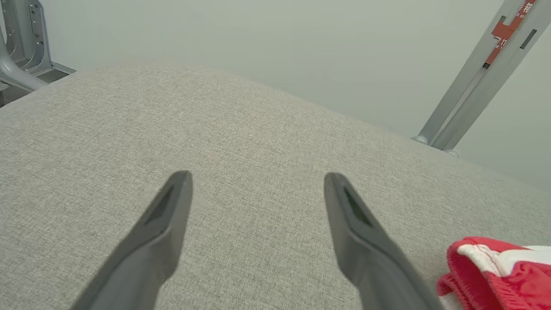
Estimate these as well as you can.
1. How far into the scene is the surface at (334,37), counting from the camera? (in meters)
0.674
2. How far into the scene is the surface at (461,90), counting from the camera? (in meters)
0.667
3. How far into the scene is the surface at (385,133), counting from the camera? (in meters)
0.423
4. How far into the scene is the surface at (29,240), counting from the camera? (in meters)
0.187
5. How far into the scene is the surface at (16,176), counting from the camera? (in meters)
0.222
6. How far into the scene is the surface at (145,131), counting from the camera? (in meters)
0.291
